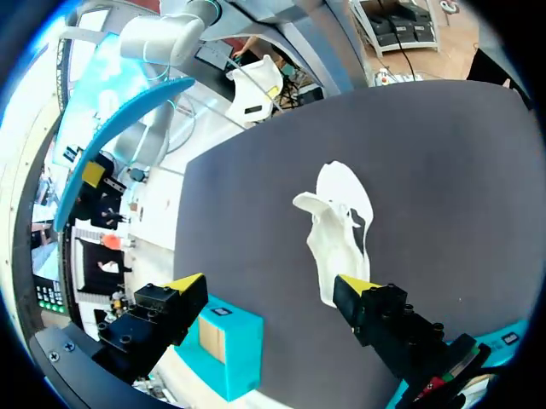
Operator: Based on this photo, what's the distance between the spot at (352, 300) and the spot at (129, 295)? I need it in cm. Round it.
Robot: Around 734 centimeters.
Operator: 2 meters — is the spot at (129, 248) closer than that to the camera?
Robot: Nope.
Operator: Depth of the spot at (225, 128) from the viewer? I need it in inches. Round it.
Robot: Around 91 inches.
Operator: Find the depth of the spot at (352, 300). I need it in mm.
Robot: Around 78 millimeters.
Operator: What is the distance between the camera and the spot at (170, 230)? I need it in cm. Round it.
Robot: Around 296 centimeters.
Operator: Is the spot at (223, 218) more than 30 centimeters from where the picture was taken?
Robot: Yep.
